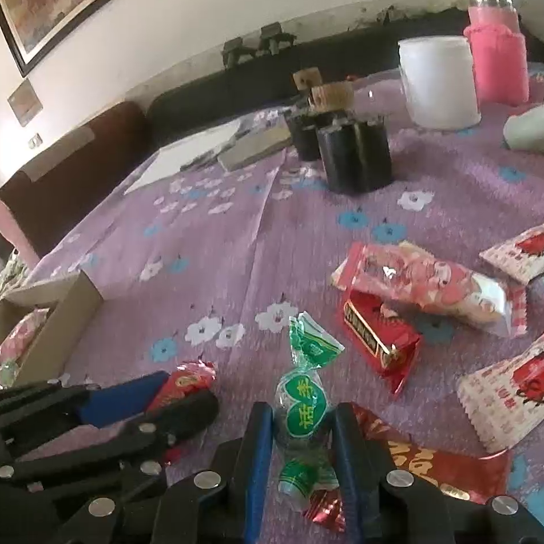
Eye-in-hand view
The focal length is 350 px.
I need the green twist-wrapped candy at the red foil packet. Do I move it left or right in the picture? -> Right
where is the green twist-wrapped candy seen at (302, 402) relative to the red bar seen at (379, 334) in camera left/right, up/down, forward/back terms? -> 0.033 m left, 0.022 m down, 0.030 m back
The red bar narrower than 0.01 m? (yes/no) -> No
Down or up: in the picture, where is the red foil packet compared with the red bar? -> Down
